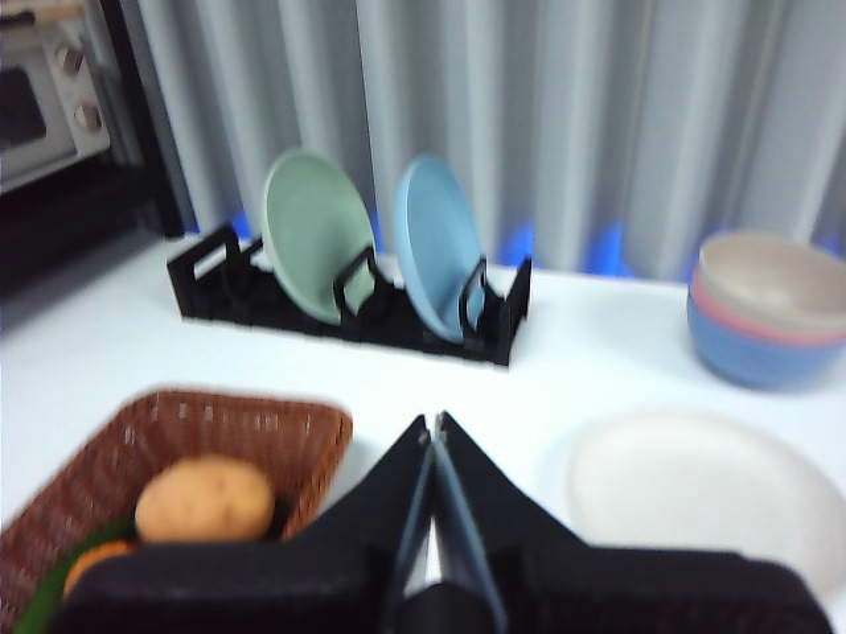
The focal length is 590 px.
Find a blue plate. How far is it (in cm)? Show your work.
Location: (439, 247)
Edges: (413, 160), (463, 338)
Span in the image = sqrt((463 - 413)^2 + (338 - 160)^2) = 185 px
Actual span ≈ 19.1 cm
Depth = focal length * actual span / span in the image = 590 * 19.1 / 185 = 60.9 cm
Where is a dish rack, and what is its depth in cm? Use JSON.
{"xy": [242, 293], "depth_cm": 73.0}
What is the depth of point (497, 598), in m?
0.071
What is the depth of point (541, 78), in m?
0.696
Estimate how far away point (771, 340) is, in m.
0.523
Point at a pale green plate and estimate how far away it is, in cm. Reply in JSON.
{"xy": [315, 225], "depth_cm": 68.9}
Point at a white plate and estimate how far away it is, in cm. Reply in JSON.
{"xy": [658, 478], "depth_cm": 49.1}
